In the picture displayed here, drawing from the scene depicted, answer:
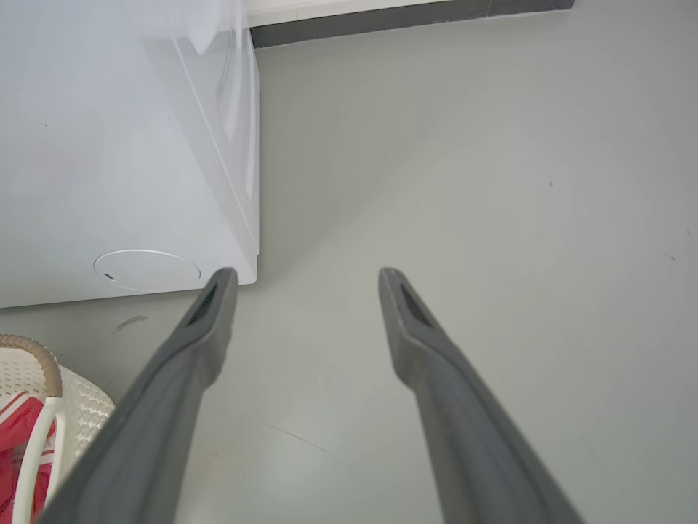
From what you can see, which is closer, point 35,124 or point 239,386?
point 35,124

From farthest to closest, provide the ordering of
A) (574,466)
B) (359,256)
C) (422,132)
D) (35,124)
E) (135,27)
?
1. (422,132)
2. (359,256)
3. (574,466)
4. (35,124)
5. (135,27)

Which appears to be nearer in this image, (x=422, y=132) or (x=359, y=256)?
(x=359, y=256)

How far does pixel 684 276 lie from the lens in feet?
1.60

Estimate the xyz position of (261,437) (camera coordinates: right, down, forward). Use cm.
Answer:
(-9.8, 19.6, 39.1)

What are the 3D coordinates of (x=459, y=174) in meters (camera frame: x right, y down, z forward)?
(0.168, -0.135, 0.573)

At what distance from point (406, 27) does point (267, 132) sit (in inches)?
15.81

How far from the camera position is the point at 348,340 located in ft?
1.46

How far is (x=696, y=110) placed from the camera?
2.082 ft

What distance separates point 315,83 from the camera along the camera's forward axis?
0.69m

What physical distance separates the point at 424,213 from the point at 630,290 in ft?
0.87

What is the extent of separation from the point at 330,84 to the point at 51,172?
560 mm

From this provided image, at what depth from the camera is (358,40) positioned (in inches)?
29.72

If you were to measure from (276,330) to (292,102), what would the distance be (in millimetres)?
447

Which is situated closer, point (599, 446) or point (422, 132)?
point (599, 446)

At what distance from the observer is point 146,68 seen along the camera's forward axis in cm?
19.0

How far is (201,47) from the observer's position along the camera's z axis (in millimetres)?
302

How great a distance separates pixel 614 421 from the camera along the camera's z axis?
1.324 ft

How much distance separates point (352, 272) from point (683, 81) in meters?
0.70

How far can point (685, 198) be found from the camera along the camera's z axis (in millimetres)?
547

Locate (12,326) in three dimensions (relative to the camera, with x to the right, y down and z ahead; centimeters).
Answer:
(-47.3, 9.2, 43.7)

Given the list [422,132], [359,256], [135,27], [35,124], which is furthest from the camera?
[422,132]

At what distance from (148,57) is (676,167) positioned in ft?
2.35
